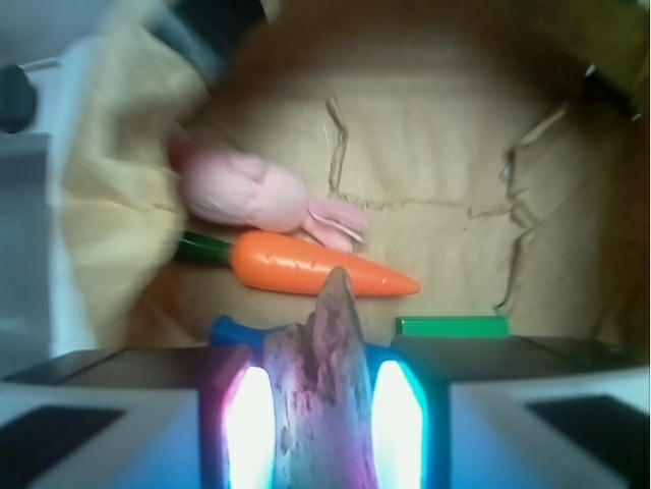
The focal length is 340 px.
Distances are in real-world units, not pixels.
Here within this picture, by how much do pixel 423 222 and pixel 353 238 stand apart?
42 mm

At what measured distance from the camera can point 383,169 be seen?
0.642 ft

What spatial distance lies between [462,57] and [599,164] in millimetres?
107

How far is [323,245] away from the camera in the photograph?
19.5 cm

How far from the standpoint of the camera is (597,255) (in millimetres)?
191

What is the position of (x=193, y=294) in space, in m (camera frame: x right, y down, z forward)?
(-0.068, 0.027, 0.198)

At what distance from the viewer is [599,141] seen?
0.624 ft

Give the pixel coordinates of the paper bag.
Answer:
[428,153]

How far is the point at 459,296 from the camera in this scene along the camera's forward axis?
0.193 meters

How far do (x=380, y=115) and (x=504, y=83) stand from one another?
3.09 inches

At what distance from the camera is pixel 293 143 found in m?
0.197

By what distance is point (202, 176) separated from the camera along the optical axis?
6.73 inches

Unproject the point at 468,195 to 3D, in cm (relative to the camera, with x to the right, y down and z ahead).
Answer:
(9.3, -3.2, 19.3)

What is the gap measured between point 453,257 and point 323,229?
7.7 cm

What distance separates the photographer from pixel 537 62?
189mm
